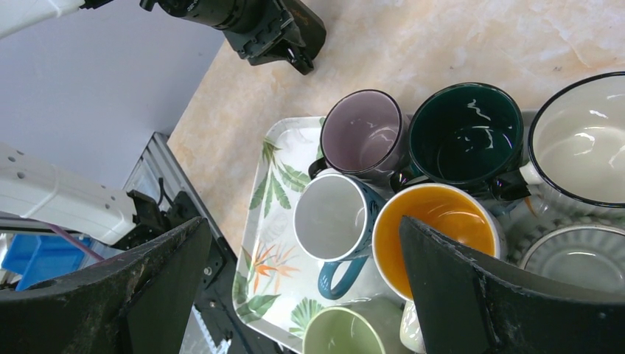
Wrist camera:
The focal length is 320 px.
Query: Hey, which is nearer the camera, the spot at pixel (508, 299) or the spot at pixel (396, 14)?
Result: the spot at pixel (508, 299)
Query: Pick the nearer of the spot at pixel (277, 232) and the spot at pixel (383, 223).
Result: the spot at pixel (383, 223)
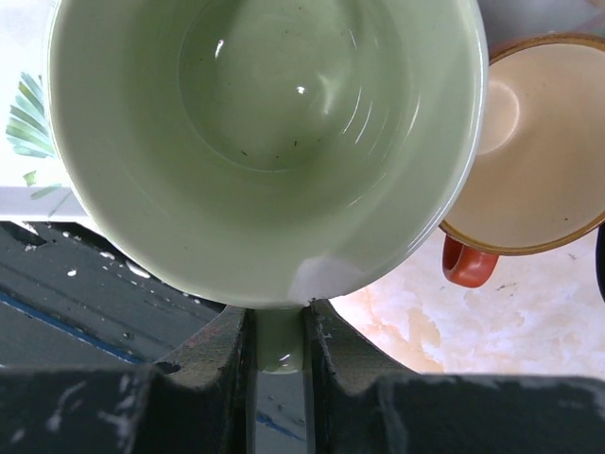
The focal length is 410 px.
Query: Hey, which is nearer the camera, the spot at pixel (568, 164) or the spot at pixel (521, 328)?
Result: the spot at pixel (568, 164)
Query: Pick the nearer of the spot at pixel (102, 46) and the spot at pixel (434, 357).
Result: the spot at pixel (102, 46)
